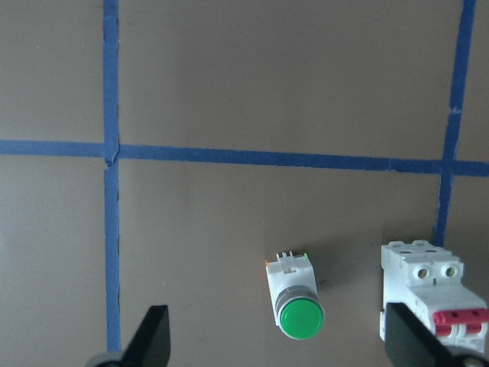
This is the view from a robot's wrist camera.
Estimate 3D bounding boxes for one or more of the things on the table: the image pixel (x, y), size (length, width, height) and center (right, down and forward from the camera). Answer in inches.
- white circuit breaker: [298, 311], [1.3, 1.1, 2.4], [1.2, 2.7, 9.0] in

